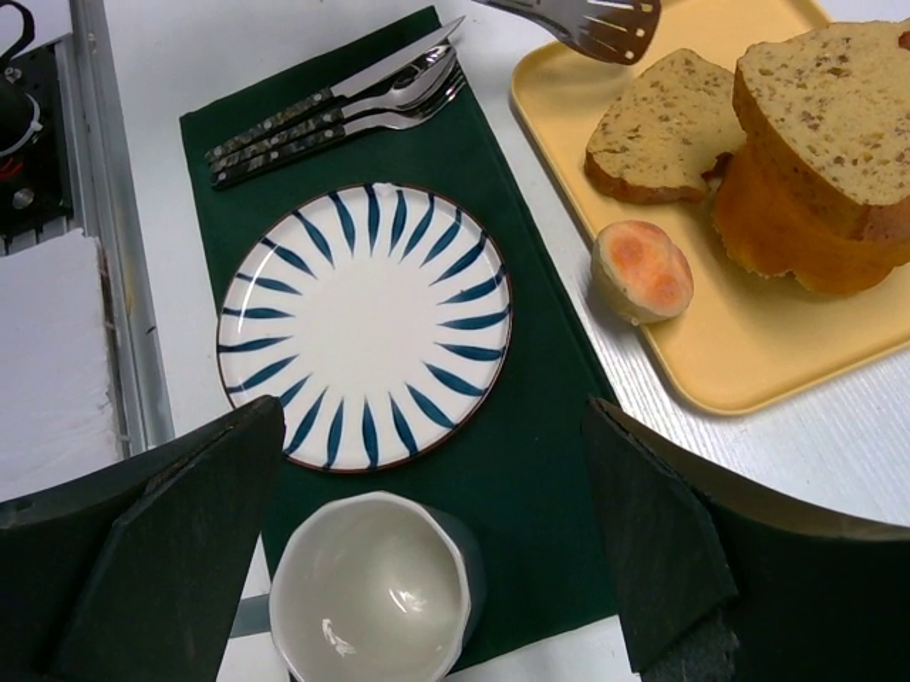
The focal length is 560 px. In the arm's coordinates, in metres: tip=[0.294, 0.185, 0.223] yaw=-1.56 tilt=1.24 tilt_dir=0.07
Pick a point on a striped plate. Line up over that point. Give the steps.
Striped plate: pixel (367, 311)
Where the gripper would land: (494, 488)
Gap right in the picture ≈ -0.085 m
Gap up in the picture ≈ 0.118 m
Picture right, in the arm's axes = (cos(yaw), sin(yaw)) = (cos(-1.56), sin(-1.56)) = (0.011, -1.000)
Picture up, in the arm's axes = (-sin(yaw), cos(yaw)) = (1.000, 0.011)
Move = gap right × picture right + gap up × picture up = -0.085 × (0.011, -1.000) + 0.118 × (1.000, 0.011) = (0.117, 0.086) m
Goal = tip + move = (0.294, 0.185) + (0.117, 0.086) = (0.411, 0.271) m
Distance to move = √(0.117² + 0.086²) = 0.145 m
Lined up before the move (within 0.02 m)? 0.145 ≥ 0.02, so no
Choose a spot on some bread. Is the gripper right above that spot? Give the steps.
Bread: pixel (664, 131)
Where the gripper would land: (494, 488)
Gap right in the picture ≈ 0.118 m
Gap up in the picture ≈ 0.229 m
Picture right, in the arm's axes = (cos(yaw), sin(yaw)) = (cos(-1.56), sin(-1.56)) = (0.011, -1.000)
Picture up, in the arm's axes = (-sin(yaw), cos(yaw)) = (1.000, 0.011)
Move = gap right × picture right + gap up × picture up = 0.118 × (0.011, -1.000) + 0.229 × (1.000, 0.011) = (0.230, -0.115) m
Goal = tip + move = (0.294, 0.185) + (0.230, -0.115) = (0.524, 0.070) m
Distance to move = √(0.230² + (-0.115)²) = 0.257 m
Lined up (within 0.02 m)? 0.257 ≥ 0.02, so no
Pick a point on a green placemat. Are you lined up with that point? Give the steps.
Green placemat: pixel (509, 475)
Where the gripper would land: (494, 488)
Gap right in the picture ≈ 0.009 m
Gap up in the picture ≈ 0.008 m
Picture right, in the arm's axes = (cos(yaw), sin(yaw)) = (cos(-1.56), sin(-1.56)) = (0.011, -1.000)
Picture up, in the arm's axes = (-sin(yaw), cos(yaw)) = (1.000, 0.011)
Move = gap right × picture right + gap up × picture up = 0.009 × (0.011, -1.000) + 0.008 × (1.000, 0.011) = (0.008, -0.009) m
Goal = tip + move = (0.294, 0.185) + (0.008, -0.009) = (0.302, 0.176) m
Distance to move = √(0.008² + (-0.009)²) = 0.012 m
Lined up (within 0.02 m)? 0.012 < 0.02, so yes
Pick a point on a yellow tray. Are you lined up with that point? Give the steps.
Yellow tray: pixel (757, 340)
Where the gripper would land: (494, 488)
Gap right in the picture ≈ 0.162 m
Gap up in the picture ≈ 0.087 m
Picture right, in the arm's axes = (cos(yaw), sin(yaw)) = (cos(-1.56), sin(-1.56)) = (0.011, -1.000)
Picture up, in the arm's axes = (-sin(yaw), cos(yaw)) = (1.000, 0.011)
Move = gap right × picture right + gap up × picture up = 0.162 × (0.011, -1.000) + 0.087 × (1.000, 0.011) = (0.089, -0.161) m
Goal = tip + move = (0.294, 0.185) + (0.089, -0.161) = (0.383, 0.024) m
Distance to move = √(0.089² + (-0.161)²) = 0.184 m
Lined up (within 0.02 m)? 0.184 ≥ 0.02, so no
